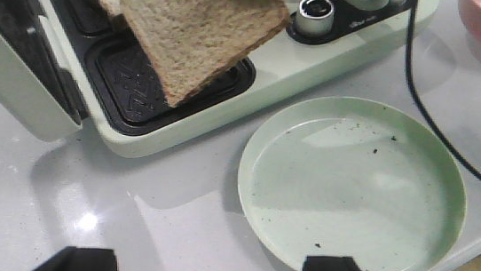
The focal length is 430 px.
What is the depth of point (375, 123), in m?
0.41
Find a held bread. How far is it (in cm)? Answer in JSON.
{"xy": [194, 34], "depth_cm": 32.0}
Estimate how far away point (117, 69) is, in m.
0.39
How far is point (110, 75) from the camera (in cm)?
39.1
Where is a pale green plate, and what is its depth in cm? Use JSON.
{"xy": [353, 185], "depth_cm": 38.1}
